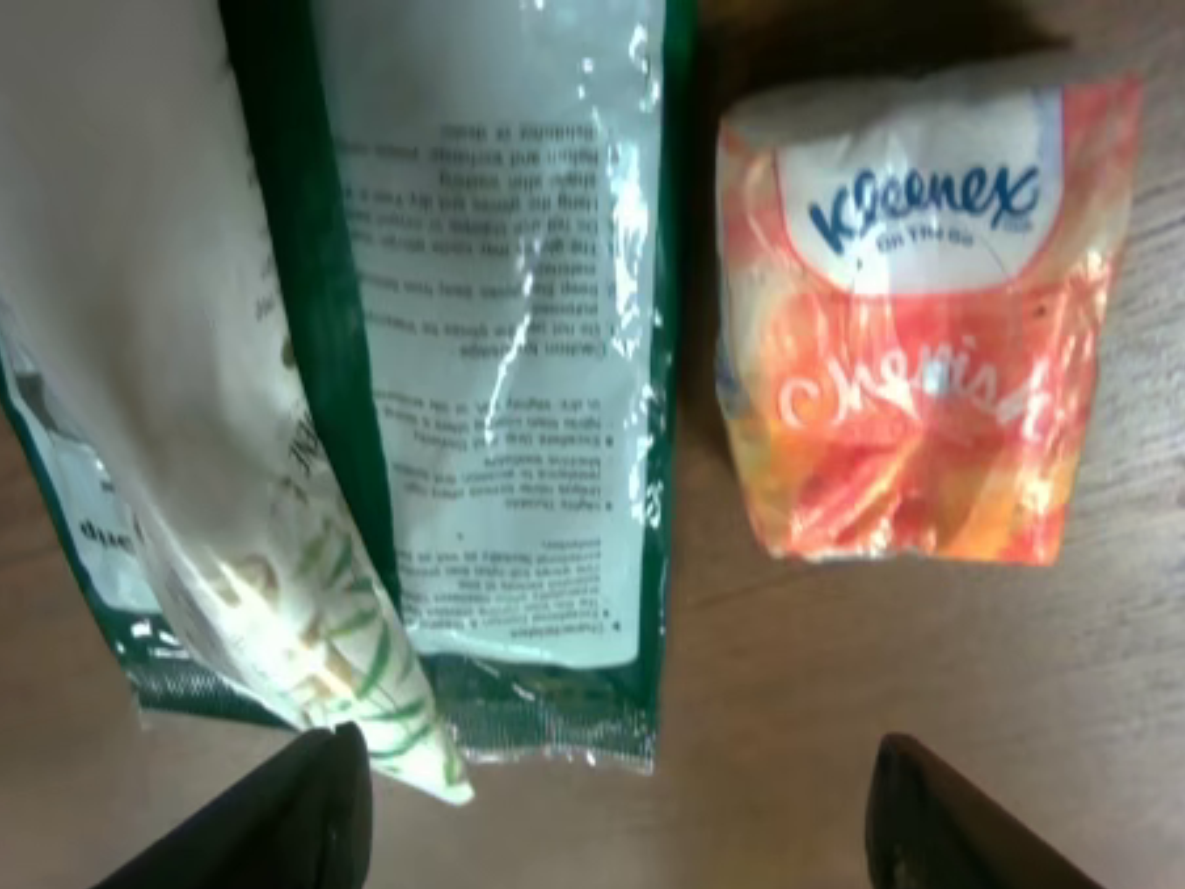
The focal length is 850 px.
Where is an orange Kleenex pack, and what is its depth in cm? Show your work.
Position in the image: (916, 331)
Edge pixels: (918, 554), (929, 80)
Apparent size = √((929 − 918)² + (554 − 80)²) = 474 px
Actual size ≈ 7.5 cm
Distance = focal length × actual size / apparent size = 850 × 7.5 / 474 = 13.4 cm
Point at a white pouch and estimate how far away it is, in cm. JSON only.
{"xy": [237, 525], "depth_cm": 11.9}
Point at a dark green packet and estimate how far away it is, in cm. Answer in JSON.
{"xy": [525, 342], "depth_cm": 14.7}
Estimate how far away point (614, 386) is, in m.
0.151
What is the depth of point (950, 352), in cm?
12.7
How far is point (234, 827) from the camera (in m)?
0.071
